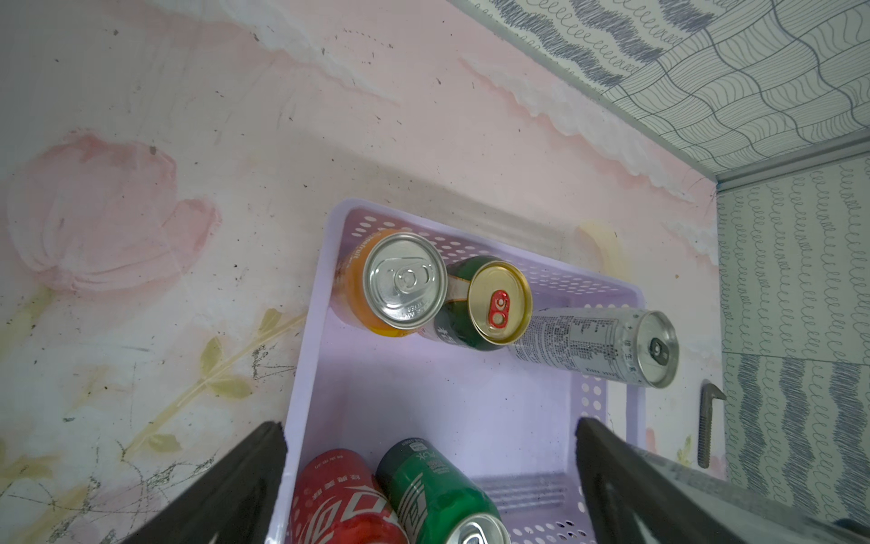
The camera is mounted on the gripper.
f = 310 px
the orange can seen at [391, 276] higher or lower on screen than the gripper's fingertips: higher
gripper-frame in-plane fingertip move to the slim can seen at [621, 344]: right: 5.7 inches, down: 2.6 inches
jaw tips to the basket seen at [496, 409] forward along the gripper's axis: 6.7 inches
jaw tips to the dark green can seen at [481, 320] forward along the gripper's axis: 4.2 inches
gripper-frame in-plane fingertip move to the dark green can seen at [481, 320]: right: 1.4 inches, down: 1.4 inches
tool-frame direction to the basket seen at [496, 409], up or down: down
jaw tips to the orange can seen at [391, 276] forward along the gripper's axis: 3.8 inches
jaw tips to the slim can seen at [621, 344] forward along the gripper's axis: 4.6 inches
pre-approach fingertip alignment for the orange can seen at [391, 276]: left: 0.9 inches, up: 0.0 inches
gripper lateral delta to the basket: right: 2.9 inches
